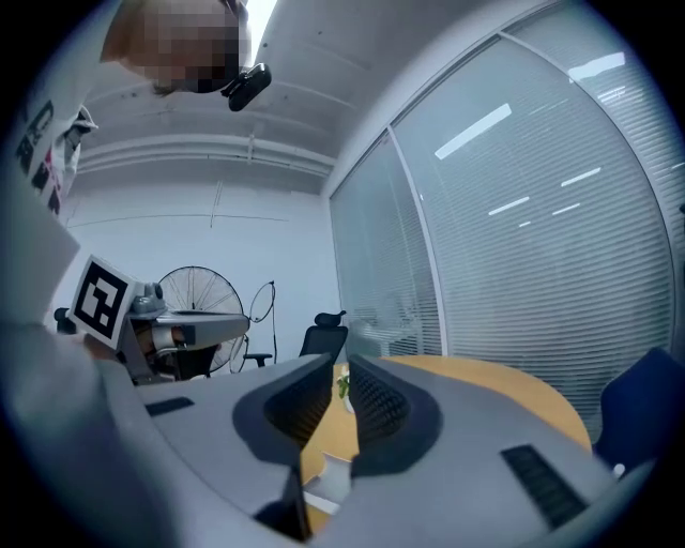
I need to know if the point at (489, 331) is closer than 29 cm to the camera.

No.

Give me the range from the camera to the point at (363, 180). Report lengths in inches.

54.3 in, roughly.

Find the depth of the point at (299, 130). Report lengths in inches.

Estimated at 72.2 in.

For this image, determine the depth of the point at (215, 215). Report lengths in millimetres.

I'd estimate 1520 mm.

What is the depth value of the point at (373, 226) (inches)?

I'd say 50.7 in.

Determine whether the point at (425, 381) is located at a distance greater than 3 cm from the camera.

Yes.

